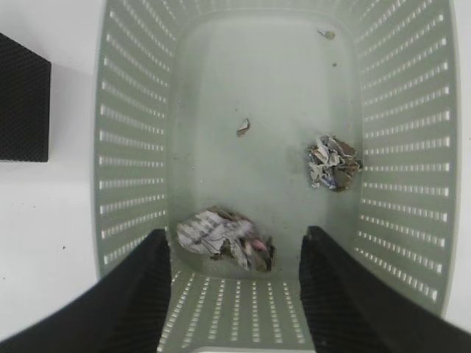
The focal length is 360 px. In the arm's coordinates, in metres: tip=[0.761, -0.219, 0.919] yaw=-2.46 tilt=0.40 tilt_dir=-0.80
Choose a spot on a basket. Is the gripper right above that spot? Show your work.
Basket: at (132, 147)
Spot straight below the gripper: (237, 194)
Error right in the picture: about -0.057 m
Error up in the picture: about 0.032 m
Picture right, in the arm's axes = (cos(yaw), sin(yaw)) = (cos(-2.46), sin(-2.46)) = (-0.777, -0.630)
Picture up, in the arm's axes = (-sin(yaw), cos(yaw)) = (0.630, -0.777)
Move = error right * picture right + error up * picture up = -0.057 * (-0.777, -0.630) + 0.032 * (0.630, -0.777) = (0.064, 0.011) m
Target = tip + move = (0.761, -0.219) + (0.064, 0.011) = (0.825, -0.208) m
Length of the move = sqrt(0.064^2 + 0.011^2) = 0.065 m
Lined up (within 0.02 m)? 0.065 >= 0.02, so no
